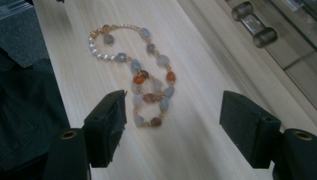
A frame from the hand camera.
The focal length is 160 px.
**Question:** Of pixel (19, 150) and the drawer handle near (255, 22), is the latter farther from the camera?
**Answer:** No.

**Question:** What's the as-the-crow-flies distance from the drawer handle near (255, 22) to pixel (57, 72)? Measure in m.
**Answer:** About 0.167 m.

**Question:** Which is further into the scene, pixel (265, 72) or pixel (224, 9)?
**Answer:** Pixel (224, 9).

**Question:** Please give distance of pixel (165, 101) from pixel (197, 56). Measure in m.
**Answer:** About 0.052 m.

**Question:** Looking at this photo, what's the depth of pixel (165, 101)? Measure in m.
**Answer:** About 0.136 m.

